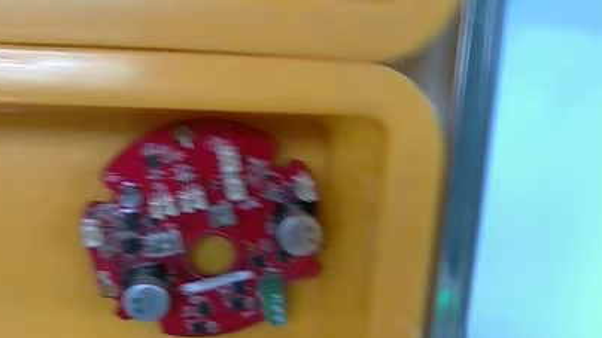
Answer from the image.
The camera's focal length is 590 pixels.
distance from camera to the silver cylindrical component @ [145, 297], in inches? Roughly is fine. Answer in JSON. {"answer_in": 9}
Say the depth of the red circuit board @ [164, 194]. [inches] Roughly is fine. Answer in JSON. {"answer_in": 9}
